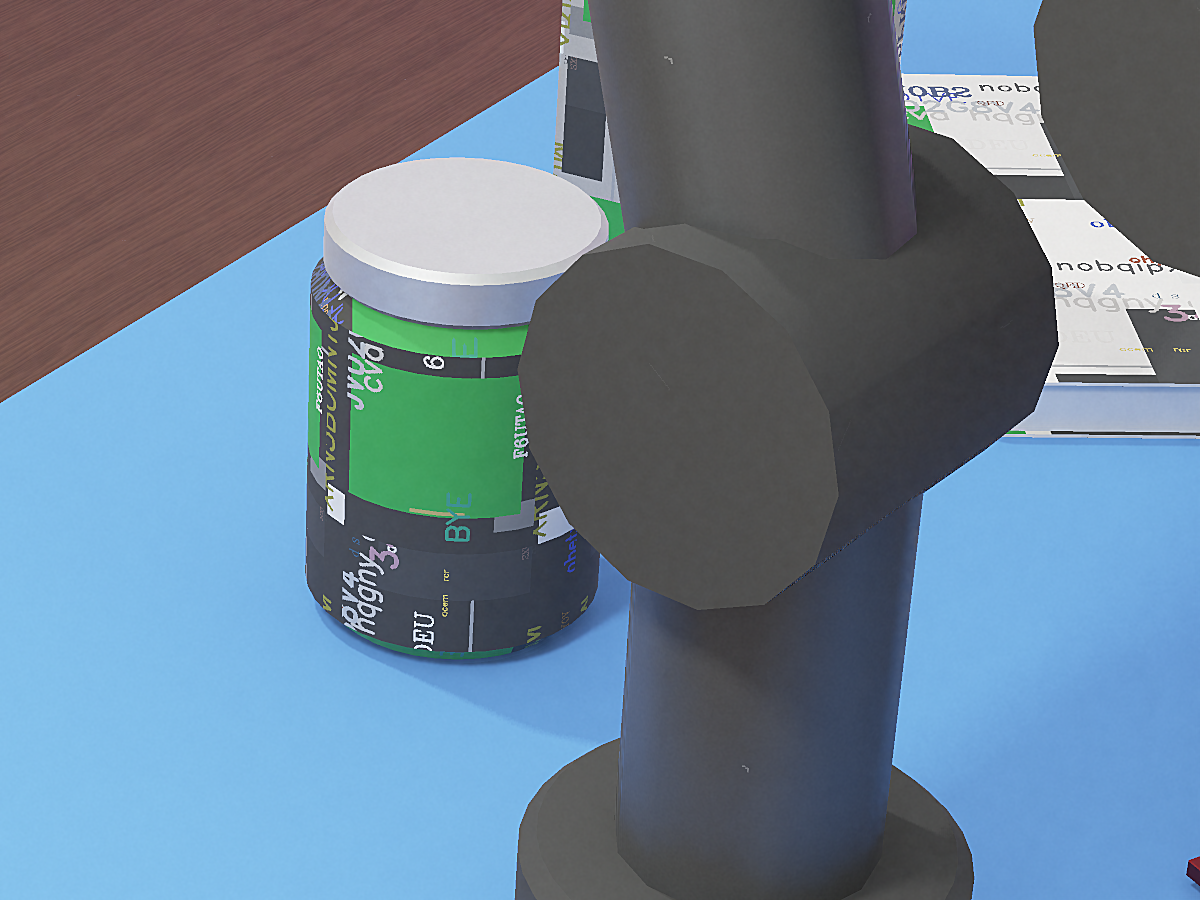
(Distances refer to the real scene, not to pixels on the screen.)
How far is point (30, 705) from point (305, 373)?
0.19 m

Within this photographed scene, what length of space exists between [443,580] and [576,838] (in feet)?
0.41

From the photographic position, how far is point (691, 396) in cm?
69.0

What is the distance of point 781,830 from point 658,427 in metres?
0.10

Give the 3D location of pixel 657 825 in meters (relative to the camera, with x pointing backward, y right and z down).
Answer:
(-0.758, 0.012, 0.080)

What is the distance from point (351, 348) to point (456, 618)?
0.08m

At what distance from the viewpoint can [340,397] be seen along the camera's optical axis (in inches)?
34.54

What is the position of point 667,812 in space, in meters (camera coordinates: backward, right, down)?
(-0.755, 0.014, 0.077)

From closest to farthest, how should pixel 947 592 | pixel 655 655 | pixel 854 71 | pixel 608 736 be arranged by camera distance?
pixel 854 71, pixel 655 655, pixel 608 736, pixel 947 592

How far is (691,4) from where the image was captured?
673 mm

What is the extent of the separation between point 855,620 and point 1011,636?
211 mm

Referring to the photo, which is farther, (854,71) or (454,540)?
(454,540)

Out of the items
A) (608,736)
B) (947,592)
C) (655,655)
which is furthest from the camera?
(947,592)

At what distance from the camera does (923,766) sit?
2.873 feet

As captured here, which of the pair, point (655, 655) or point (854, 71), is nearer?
point (854, 71)

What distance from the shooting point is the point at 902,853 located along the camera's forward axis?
78.3 cm

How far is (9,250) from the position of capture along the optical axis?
10.145ft

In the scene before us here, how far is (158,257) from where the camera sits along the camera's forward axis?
3.10 meters

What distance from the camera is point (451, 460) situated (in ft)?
2.86

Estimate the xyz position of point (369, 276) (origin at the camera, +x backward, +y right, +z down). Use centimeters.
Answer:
(-85.9, -5.6, -4.2)

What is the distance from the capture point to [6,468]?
38.50 inches

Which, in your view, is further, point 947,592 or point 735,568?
point 947,592

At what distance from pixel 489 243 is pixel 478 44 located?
271.0 centimetres
